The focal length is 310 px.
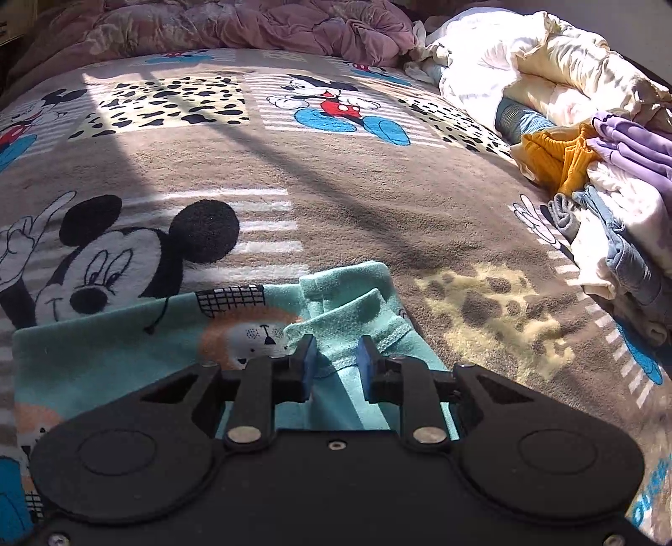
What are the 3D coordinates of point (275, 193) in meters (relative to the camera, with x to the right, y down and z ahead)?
(-0.053, -0.066, 0.261)

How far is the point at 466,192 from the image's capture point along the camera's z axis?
36.5cm

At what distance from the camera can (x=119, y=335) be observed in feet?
0.438

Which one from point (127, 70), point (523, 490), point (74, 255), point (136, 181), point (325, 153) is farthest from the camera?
point (127, 70)

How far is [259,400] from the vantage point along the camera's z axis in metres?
0.073

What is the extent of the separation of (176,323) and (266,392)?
0.099 meters

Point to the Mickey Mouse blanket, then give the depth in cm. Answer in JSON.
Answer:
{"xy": [337, 200], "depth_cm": 27.5}

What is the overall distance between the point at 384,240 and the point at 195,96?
0.406 meters

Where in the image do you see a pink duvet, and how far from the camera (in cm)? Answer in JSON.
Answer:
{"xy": [251, 26], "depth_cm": 77.5}

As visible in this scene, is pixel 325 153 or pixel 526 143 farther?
pixel 526 143

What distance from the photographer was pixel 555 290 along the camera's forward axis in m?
0.280

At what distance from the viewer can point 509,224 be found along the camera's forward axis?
0.342 m

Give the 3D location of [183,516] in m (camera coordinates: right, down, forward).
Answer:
(-0.026, 0.042, 0.036)

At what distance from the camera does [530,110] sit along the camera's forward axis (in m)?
0.596

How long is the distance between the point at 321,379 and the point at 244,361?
1.57 inches

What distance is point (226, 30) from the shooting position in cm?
74.4

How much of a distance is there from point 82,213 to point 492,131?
82.7 cm

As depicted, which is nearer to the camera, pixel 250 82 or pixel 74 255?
pixel 74 255

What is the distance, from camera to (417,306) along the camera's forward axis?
216 millimetres
